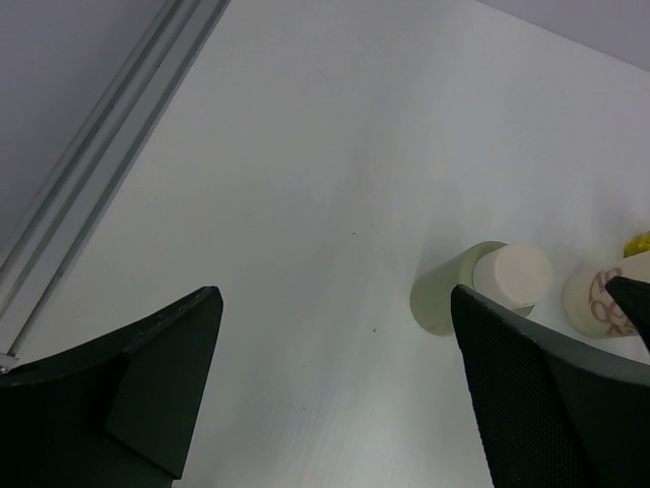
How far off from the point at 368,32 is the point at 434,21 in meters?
0.102

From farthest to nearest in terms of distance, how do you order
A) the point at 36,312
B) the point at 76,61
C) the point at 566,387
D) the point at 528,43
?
the point at 528,43 > the point at 76,61 > the point at 36,312 > the point at 566,387

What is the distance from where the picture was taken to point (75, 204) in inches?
16.36

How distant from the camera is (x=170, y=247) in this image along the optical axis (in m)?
0.407

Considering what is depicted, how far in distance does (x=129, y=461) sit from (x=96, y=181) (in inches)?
16.26

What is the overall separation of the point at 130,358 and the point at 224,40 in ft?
1.641

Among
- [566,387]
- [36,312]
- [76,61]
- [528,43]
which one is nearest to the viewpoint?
[566,387]

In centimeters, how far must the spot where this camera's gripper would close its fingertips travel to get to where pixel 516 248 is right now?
19.8

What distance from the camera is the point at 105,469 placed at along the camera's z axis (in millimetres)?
81

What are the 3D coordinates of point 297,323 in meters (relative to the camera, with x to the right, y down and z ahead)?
(-0.034, 0.080, 0.403)

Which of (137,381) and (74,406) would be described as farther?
(137,381)

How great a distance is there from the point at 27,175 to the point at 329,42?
0.388 meters

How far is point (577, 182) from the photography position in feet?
1.662

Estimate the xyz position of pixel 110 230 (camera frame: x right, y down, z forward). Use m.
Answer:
(-0.226, -0.015, 0.404)

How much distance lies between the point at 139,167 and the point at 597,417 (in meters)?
0.457

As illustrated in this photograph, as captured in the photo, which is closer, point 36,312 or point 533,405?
point 533,405

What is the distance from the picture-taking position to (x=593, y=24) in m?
0.552

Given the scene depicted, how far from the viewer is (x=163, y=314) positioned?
0.379ft

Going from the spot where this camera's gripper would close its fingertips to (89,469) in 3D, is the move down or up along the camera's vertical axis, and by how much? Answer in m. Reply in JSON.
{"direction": "down", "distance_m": 0.025}

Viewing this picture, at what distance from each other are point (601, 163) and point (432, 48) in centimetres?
27.4

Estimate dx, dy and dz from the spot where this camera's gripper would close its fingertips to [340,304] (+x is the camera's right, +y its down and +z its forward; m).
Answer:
(0.010, 0.043, 0.267)

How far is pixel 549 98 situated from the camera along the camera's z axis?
54.2 centimetres

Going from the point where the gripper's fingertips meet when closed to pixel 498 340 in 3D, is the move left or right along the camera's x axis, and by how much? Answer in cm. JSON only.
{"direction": "right", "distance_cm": 4.3}

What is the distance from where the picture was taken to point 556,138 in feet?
1.714

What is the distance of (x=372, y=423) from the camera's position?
38.6cm

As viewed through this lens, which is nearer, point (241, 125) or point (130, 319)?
point (130, 319)

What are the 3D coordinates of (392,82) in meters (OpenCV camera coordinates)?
(0.081, -0.209, 0.511)
